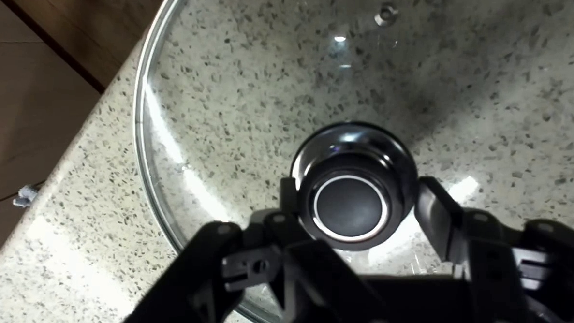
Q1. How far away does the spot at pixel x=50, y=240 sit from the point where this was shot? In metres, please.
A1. The camera is 0.281 metres from the spot at pixel x=50, y=240.

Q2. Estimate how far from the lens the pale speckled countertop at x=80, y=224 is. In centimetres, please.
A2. It's 26.8 centimetres away.

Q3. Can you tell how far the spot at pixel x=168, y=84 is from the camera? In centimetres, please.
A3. Estimated at 21.4 centimetres.

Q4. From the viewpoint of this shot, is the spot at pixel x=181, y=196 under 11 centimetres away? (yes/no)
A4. No

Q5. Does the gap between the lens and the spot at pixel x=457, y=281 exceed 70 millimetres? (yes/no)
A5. Yes

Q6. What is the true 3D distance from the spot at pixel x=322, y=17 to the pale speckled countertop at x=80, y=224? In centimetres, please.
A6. I get 22.7 centimetres.

